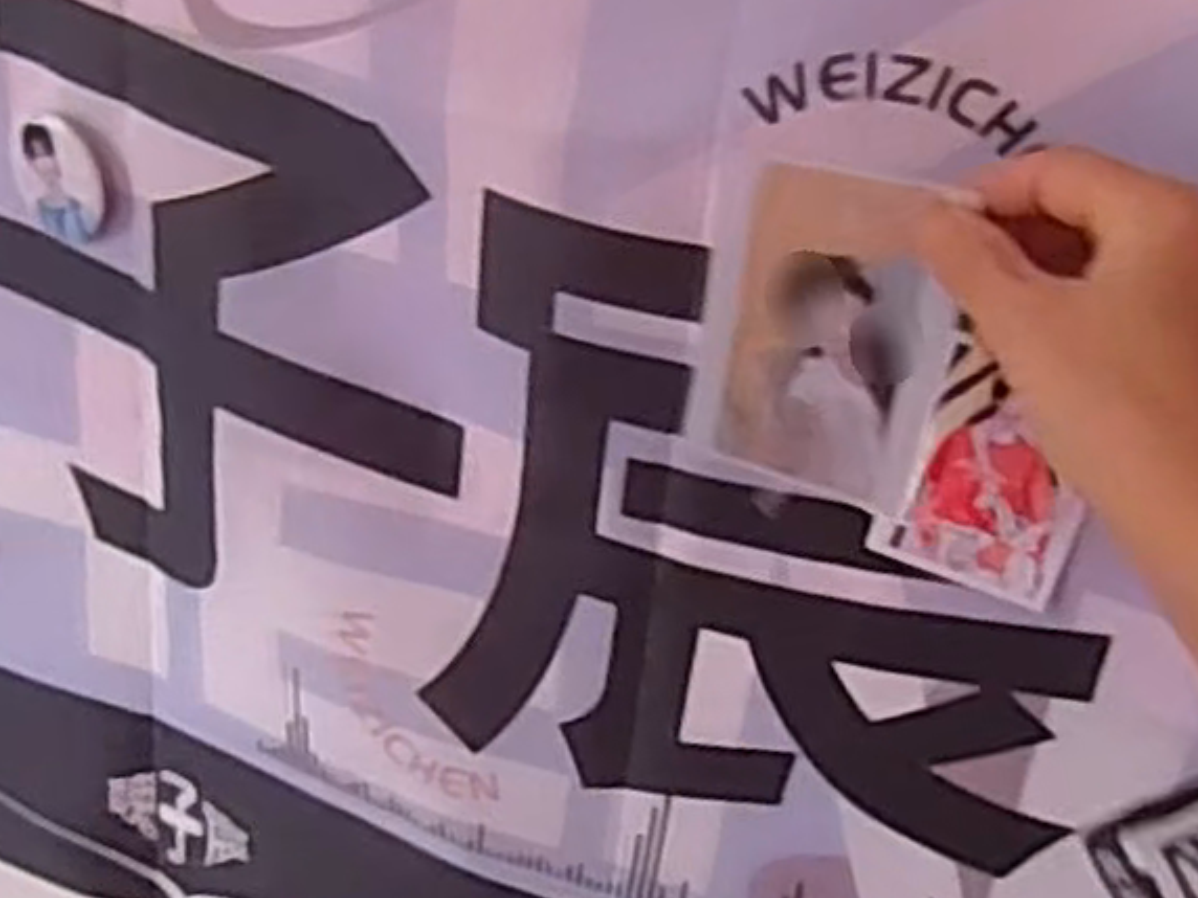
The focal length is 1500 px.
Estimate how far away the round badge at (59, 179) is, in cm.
63.8
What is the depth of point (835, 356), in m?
0.45
